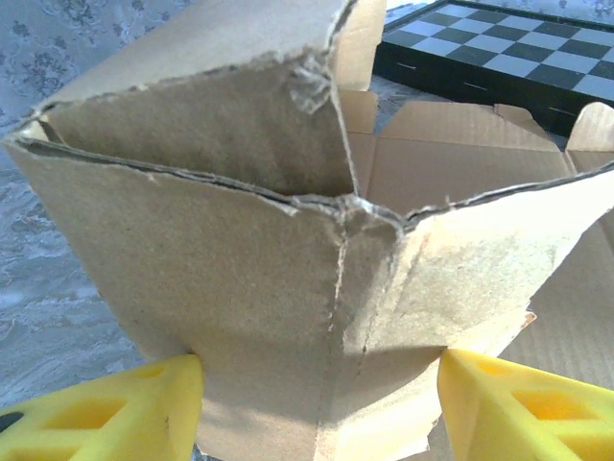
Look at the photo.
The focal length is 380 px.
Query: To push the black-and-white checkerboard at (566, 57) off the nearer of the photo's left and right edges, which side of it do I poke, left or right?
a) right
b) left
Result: b
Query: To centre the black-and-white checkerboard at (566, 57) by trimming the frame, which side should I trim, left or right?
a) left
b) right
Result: a
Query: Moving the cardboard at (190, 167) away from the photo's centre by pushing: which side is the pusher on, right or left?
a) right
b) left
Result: a
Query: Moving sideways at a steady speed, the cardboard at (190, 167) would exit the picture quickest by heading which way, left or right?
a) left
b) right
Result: a
